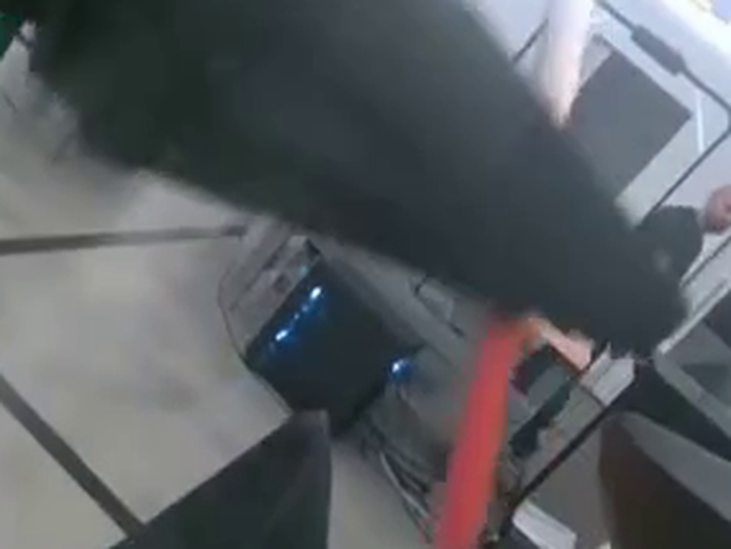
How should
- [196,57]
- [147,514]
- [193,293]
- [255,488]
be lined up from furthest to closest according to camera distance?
[193,293] → [147,514] → [196,57] → [255,488]

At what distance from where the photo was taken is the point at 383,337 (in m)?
2.89

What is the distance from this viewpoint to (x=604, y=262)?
0.395ft

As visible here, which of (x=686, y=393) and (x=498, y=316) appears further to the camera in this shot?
(x=686, y=393)

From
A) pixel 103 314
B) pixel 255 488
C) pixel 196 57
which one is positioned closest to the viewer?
pixel 255 488

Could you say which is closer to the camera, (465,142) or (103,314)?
(465,142)

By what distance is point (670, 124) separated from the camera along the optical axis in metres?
3.61

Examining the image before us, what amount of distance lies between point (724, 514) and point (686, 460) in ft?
0.04

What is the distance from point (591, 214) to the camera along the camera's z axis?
0.12 meters

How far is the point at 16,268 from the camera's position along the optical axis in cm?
251.3

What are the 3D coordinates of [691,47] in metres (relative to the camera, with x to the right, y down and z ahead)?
(1.435, -0.997, 3.660)

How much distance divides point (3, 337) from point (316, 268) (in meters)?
1.10

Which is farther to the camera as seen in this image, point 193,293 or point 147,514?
point 193,293

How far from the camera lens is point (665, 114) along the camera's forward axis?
360.8 centimetres

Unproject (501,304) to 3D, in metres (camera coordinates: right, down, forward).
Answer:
(0.020, 0.004, 0.121)

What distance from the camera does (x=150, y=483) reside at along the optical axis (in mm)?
2147

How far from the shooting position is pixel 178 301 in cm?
305.4

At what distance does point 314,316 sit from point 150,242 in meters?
0.79

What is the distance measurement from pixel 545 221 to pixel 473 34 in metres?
0.03

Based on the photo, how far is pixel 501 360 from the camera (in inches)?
5.00

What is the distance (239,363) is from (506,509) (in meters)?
1.20

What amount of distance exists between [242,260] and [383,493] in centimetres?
126.7

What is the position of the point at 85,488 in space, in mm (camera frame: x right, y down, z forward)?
(-663, 509, 1970)
